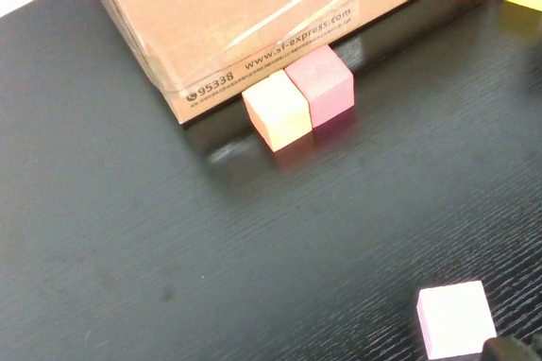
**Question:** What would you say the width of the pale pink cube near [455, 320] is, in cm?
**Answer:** 4 centimetres

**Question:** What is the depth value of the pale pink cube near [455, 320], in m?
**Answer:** 0.34 metres

